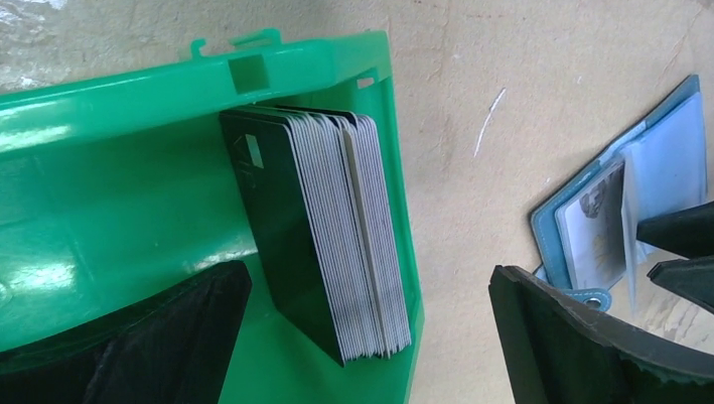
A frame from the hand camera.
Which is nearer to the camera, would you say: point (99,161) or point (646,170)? point (99,161)
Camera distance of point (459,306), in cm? 23.9 cm
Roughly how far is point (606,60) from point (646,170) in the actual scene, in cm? 7.6 cm
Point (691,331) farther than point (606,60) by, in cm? 13.6 cm
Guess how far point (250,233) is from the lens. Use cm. 17.9 cm
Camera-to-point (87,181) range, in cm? 15.1 cm
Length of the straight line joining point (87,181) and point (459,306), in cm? 18.4 cm
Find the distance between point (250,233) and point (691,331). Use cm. 40.9 cm
